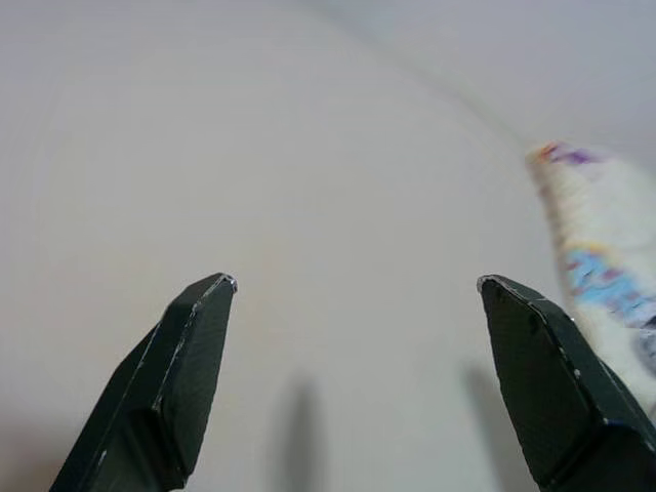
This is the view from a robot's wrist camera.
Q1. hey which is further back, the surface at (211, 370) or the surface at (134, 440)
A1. surface at (211, 370)

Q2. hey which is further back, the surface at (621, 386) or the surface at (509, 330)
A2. surface at (509, 330)

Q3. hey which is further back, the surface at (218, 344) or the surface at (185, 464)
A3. surface at (218, 344)

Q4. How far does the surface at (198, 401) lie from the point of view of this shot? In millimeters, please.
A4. 80

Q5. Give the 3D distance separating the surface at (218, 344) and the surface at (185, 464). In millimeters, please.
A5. 28

